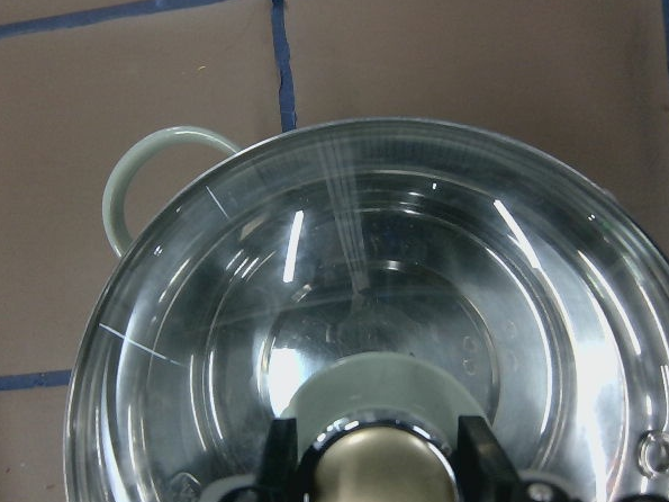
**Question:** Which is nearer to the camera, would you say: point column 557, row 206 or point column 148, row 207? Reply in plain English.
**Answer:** Comparing how far point column 557, row 206 and point column 148, row 207 are from the camera, the nearer is point column 557, row 206.

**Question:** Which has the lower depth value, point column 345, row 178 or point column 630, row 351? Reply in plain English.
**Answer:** Of point column 630, row 351 and point column 345, row 178, the one nearer the lens is point column 630, row 351.

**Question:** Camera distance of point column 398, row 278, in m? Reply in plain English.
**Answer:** Point column 398, row 278 has a depth from the camera of 0.277 meters.

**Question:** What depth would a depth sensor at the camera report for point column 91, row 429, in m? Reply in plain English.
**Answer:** The range from the camera to point column 91, row 429 is 0.207 meters.

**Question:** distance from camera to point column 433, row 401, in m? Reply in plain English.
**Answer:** From where the picture was taken, point column 433, row 401 is about 0.165 meters away.

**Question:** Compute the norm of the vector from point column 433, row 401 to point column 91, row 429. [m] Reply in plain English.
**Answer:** From point column 433, row 401 to point column 91, row 429 it is 0.137 meters.

